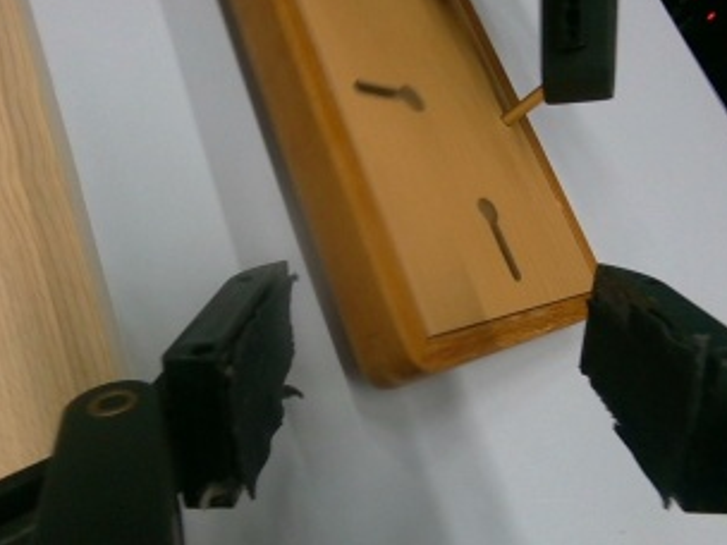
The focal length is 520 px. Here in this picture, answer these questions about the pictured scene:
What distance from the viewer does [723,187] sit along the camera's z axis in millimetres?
363

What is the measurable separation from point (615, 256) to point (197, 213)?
201mm

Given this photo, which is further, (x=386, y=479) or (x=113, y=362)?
(x=386, y=479)

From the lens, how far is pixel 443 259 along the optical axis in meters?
0.160

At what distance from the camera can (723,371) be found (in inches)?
2.48

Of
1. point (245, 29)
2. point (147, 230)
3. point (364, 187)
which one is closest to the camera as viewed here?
point (364, 187)

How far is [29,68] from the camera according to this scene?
142 millimetres

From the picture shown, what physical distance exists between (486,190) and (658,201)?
174 mm

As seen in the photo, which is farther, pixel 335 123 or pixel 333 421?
pixel 333 421

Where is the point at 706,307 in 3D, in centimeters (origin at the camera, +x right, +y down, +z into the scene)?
(19.1, 1.9, 28.0)

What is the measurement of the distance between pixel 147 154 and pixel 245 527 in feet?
0.337

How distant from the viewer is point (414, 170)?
174 millimetres

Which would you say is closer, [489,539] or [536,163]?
[489,539]

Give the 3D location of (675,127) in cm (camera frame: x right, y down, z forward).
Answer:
(22.2, -10.3, 35.9)

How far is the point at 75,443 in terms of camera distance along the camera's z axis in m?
0.062

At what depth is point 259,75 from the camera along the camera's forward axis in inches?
6.36

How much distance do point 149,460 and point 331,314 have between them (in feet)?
0.332

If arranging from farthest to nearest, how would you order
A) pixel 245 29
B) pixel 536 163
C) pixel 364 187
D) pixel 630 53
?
pixel 630 53 → pixel 536 163 → pixel 245 29 → pixel 364 187

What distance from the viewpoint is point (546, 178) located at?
211 millimetres

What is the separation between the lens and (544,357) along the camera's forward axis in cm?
19.8

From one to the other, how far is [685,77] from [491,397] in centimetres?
38.2

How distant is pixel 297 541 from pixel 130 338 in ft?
0.213

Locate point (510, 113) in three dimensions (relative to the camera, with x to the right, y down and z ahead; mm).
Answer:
(60, -65, 210)
